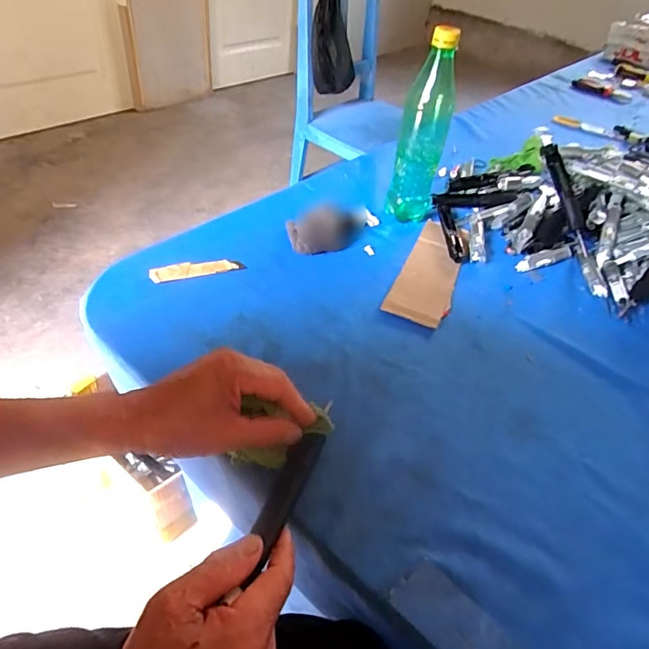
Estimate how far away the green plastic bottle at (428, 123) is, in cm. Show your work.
Endpoints: (448, 25), (401, 222)
True size ≈ 26.8 cm
Apparent size = √((448 - 401)² + (222 - 25)²) = 203 px
Focal length ≈ 480 px
Distance = focal length · true size / apparent size = 480 · 26.8 / 203 = 63.4 cm
